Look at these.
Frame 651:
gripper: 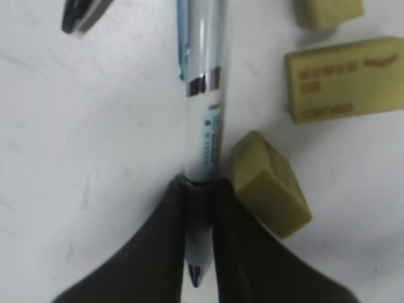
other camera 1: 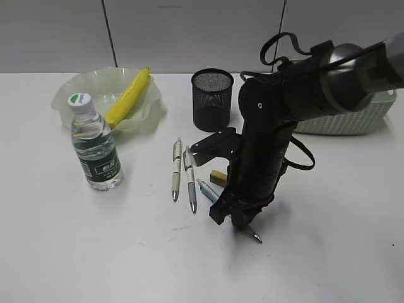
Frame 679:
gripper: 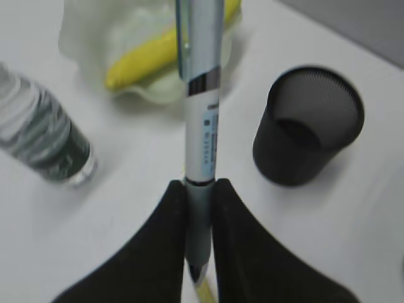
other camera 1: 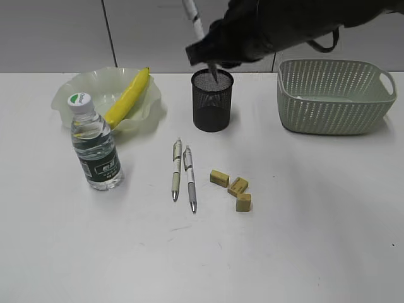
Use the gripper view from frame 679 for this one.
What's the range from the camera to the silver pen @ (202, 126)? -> It's 9.5 cm away.
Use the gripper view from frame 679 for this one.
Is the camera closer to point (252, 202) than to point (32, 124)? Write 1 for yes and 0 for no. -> 0
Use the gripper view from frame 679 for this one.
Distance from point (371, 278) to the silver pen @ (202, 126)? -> Looks like 28.8 cm.
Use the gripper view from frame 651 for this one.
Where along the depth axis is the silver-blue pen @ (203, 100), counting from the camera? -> Estimated at 9.1 cm.
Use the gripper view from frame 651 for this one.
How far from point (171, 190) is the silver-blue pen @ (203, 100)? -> Somewhere around 3.5 cm.
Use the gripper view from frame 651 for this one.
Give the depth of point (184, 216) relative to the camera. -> The camera is 10.0 cm from point (184, 216).
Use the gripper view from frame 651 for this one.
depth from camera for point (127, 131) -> Depth: 10.8 cm.
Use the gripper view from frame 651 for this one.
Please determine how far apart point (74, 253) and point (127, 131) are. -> That's roughly 6.5 cm.
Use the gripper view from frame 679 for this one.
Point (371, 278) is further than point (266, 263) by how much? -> It's 22.6 cm farther away.
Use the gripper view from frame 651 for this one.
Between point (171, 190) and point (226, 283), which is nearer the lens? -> Point (226, 283), I think.
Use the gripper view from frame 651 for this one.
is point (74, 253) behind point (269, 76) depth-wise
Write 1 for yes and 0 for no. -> 1
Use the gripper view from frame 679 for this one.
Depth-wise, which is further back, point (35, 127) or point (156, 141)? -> I think point (156, 141).
